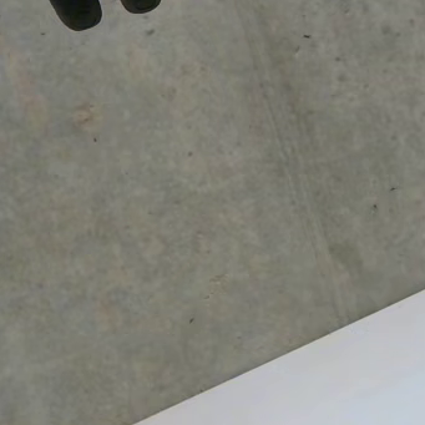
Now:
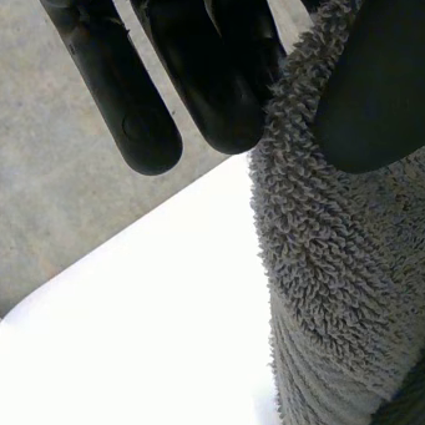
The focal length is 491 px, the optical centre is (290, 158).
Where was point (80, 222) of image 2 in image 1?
[61, 421]
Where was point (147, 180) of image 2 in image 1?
[145, 389]
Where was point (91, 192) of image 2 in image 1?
[83, 390]
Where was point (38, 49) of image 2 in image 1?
[76, 236]
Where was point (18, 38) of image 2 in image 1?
[60, 221]
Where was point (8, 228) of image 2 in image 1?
out of view
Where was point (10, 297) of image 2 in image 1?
out of view
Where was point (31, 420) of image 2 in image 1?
out of view
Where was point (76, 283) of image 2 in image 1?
out of view
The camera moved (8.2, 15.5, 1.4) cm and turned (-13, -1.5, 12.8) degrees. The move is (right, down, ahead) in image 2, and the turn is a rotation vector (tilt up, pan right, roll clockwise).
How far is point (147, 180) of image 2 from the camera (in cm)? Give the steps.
Match in image 1: (145, 389)
Lens distortion: small
Corrected for the turn = (145, 389) rotated by (13, 1.5, -12.8) degrees = (208, 286)
Shift in y = 286 - 180 = 106 px
Pixels from centre = 286 - 158 = 128 px
Depth = (focal length * move down - pixels from centre * move ahead) / shift = (491 * 15.5 - 128 * 1.4) / 106 = (7610.5 - 179.2) / 106 = 7431.3 / 106 = 70.1 cm
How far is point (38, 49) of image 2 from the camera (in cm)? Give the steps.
Match in image 1: (76, 236)
Lens distortion: small
Corrected for the turn = (76, 236) rotated by (13, 1.5, -12.8) degrees = (105, 167)
Shift in y = 167 - 49 = 118 px
Pixels from centre = 167 - 158 = 9 px
Depth = (focal length * move down - pixels from centre * move ahead) / shift = (491 * 15.5 - 9 * 1.4) / 118 = (7610.5 - 12.6) / 118 = 7597.9 / 118 = 64.4 cm
